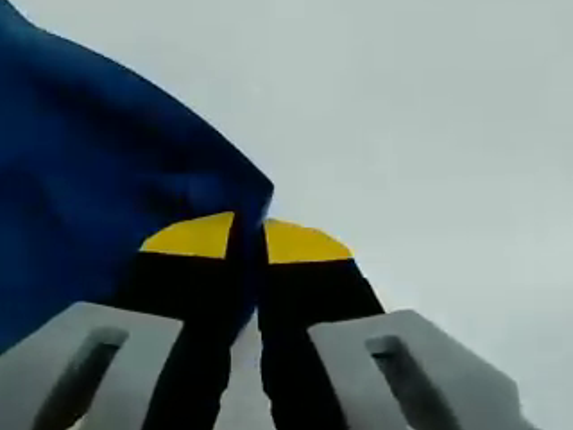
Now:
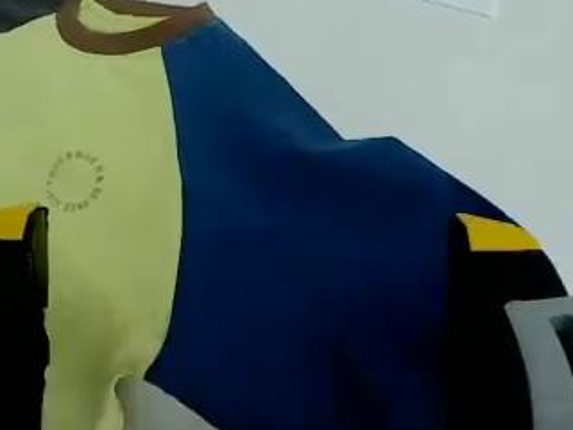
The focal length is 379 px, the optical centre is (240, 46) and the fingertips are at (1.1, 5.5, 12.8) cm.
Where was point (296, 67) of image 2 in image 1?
out of view
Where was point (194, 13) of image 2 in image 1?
out of view
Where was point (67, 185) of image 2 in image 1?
out of view
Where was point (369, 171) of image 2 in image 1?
[54, 64]
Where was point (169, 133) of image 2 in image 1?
out of view
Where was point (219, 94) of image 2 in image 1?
out of view
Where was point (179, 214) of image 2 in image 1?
out of view
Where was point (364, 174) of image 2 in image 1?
[50, 63]
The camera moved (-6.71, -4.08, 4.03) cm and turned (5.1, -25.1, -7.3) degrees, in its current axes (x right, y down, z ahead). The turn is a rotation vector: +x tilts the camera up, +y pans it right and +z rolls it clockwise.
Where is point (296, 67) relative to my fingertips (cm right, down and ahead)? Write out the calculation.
Same point in image 1: out of view, so can't triangulate
Estimated depth ≈ 21.8 cm
Right of the camera = (x − centre x) × depth / focal length = (296 − 240) × 21.8 / 379 = 3.2 cm
Down from the camera = (y − centre y) × depth / focal length = (67 − 46) × 21.8 / 379 = 1.2 cm
Offset = (right, down, depth) − fingertips = (3.2, 1.2, 21.8) − (1.1, 5.5, 12.8) = (2.1, -4.3, 9.0) cm
Is that point where the fingertips would close? no
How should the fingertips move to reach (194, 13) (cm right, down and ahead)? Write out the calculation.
Same point in image 1: out of view, so can't triangulate
Estimated depth ≈ 26.4 cm
Right of the camera = (x − centre x) × depth / focal length = (194 − 240) × 26.4 / 379 = -3.2 cm
Down from the camera = (y − centre y) × depth / focal length = (13 − 46) × 26.4 / 379 = -2.3 cm
Offset = (right, down, depth) − fingertips = (-3.2, -2.3, 26.4) − (1.1, 5.5, 12.8) = (-4.3, -7.8, 13.6) cm
Is that point where the fingertips would close? no
